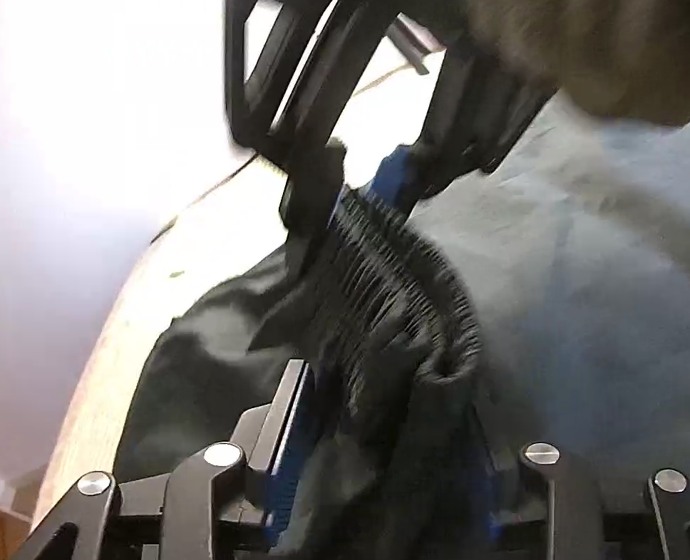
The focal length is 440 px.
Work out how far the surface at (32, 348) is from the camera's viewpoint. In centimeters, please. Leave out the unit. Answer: 82.0
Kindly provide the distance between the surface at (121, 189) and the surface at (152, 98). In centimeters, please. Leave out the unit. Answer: 16.8
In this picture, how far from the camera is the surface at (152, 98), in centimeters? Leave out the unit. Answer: 61.5
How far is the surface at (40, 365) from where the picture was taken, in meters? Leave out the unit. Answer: 0.844
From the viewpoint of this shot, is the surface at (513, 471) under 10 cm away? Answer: Yep.
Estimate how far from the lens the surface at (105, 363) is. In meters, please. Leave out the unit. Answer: 0.378
